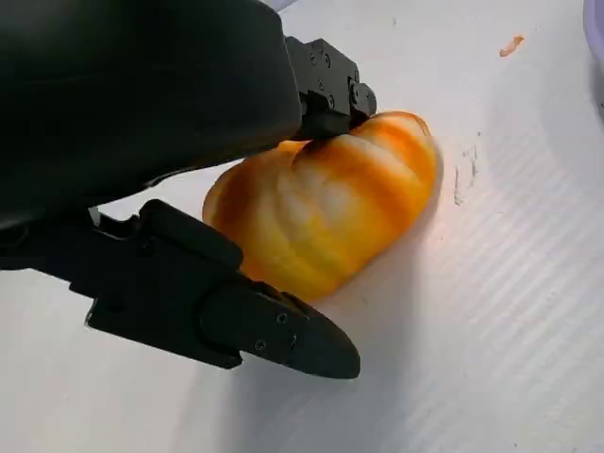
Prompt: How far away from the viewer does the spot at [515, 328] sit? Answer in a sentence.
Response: The estimated depth of the spot at [515, 328] from the camera is 11.0 centimetres.

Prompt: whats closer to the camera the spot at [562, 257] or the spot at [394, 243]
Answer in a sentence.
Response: Between the spot at [562, 257] and the spot at [394, 243], the one that comes first in depth is the spot at [562, 257].

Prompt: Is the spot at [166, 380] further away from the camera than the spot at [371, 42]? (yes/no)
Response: no

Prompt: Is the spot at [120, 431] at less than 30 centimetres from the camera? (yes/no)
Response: yes

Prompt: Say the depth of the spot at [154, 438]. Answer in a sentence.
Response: Judging by eye, the spot at [154, 438] is 16.8 centimetres from the camera.

